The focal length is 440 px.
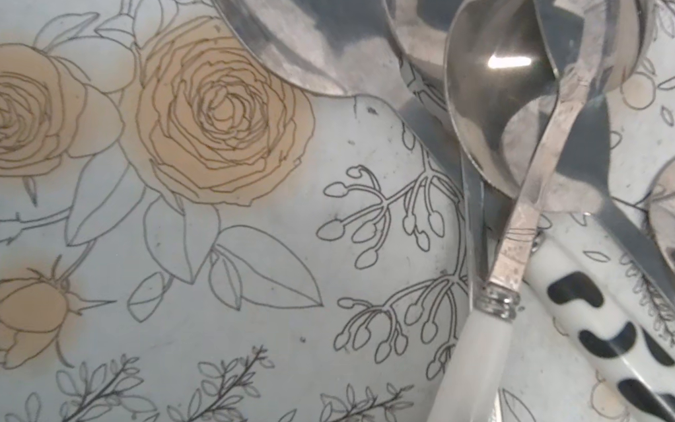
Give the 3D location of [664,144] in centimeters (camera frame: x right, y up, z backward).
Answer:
(7.9, 1.5, -9.6)

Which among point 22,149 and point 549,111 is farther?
point 22,149

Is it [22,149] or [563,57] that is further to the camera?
[22,149]

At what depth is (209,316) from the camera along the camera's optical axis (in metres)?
0.102

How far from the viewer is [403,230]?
0.099m

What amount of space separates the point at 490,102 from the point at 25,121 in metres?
0.096

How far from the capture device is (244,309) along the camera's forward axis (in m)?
0.101

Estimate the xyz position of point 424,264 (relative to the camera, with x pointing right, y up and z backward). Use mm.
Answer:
(20, -11, -99)

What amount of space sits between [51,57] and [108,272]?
4.3 cm

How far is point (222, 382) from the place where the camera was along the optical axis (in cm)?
10.1

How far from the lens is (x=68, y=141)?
10.5cm

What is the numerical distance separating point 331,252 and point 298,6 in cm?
4.9

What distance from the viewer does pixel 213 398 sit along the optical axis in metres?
0.101

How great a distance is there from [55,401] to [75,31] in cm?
7.2

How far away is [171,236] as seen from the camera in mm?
103

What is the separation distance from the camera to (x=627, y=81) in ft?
0.319

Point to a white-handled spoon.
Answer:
[465,374]
